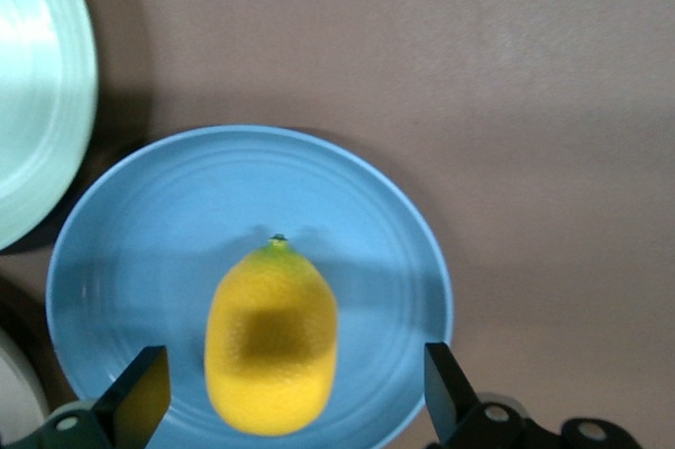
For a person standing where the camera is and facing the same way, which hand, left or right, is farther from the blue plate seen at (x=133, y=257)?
Right.
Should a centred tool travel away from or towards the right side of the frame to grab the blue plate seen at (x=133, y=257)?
Away from.
